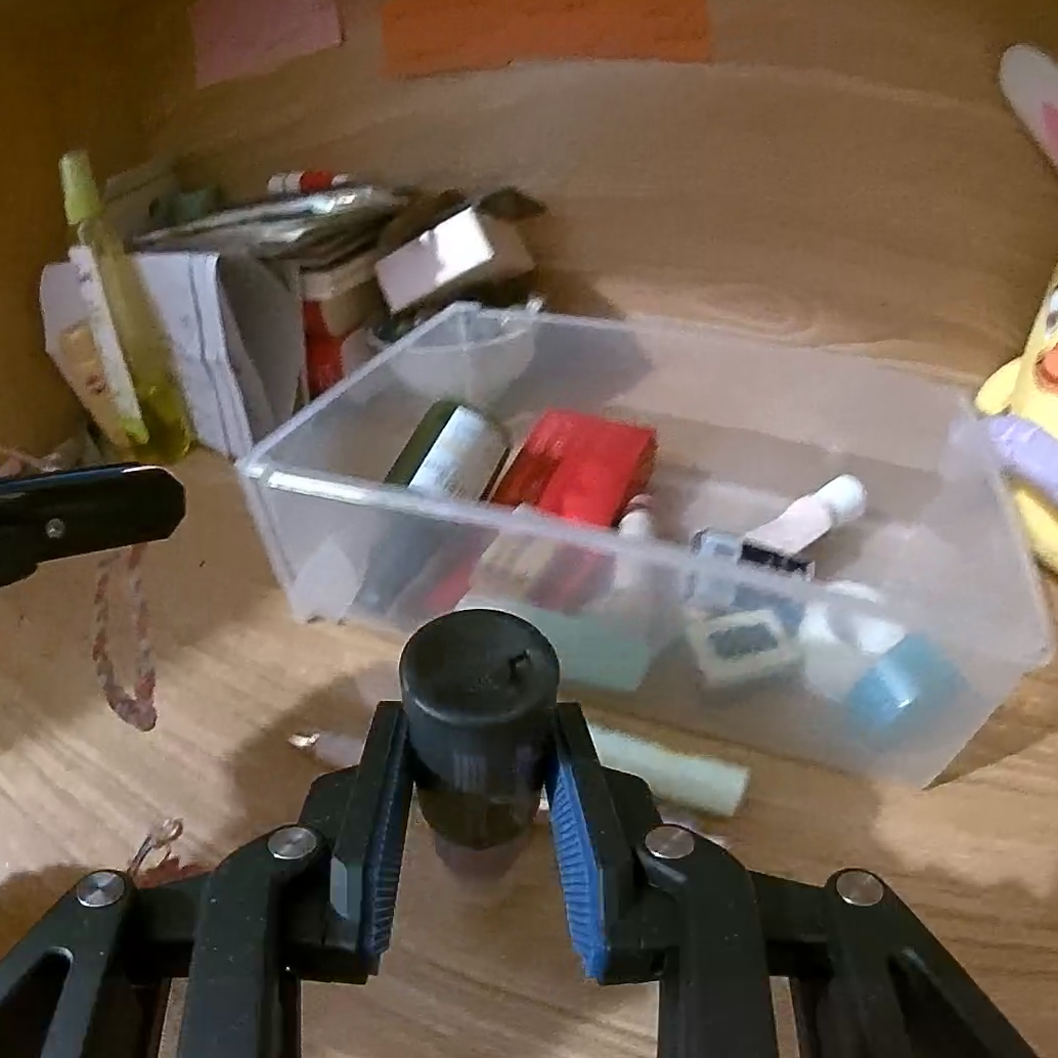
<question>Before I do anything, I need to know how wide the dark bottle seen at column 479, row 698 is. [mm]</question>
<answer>24 mm.</answer>
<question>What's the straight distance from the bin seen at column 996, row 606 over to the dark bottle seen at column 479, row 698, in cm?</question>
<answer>16.8 cm.</answer>
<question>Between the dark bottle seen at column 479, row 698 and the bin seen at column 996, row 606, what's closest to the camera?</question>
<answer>The dark bottle.</answer>
